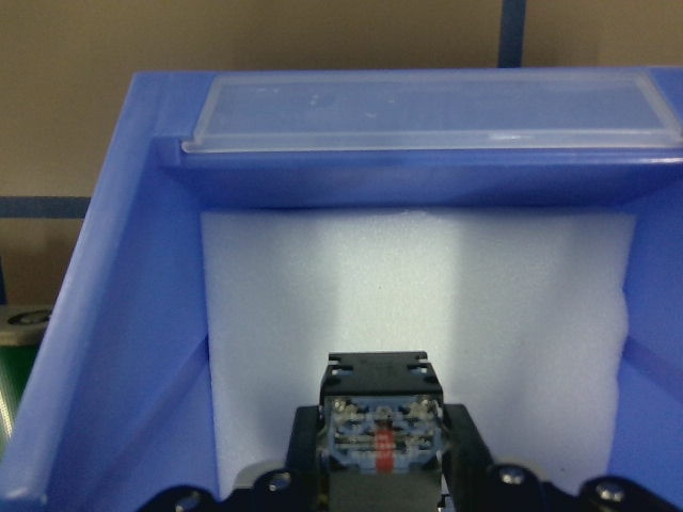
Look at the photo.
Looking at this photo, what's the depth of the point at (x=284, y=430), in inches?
Approx. 8.5 inches
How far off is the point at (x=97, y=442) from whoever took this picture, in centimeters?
Approx. 12.1 centimeters
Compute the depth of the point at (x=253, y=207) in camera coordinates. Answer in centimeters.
Approx. 19.4 centimeters
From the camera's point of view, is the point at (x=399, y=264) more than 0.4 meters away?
No
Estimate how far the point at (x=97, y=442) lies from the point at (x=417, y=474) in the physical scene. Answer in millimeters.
Approx. 83 millimeters
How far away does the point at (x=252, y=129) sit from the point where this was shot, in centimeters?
Approx. 15.5 centimeters
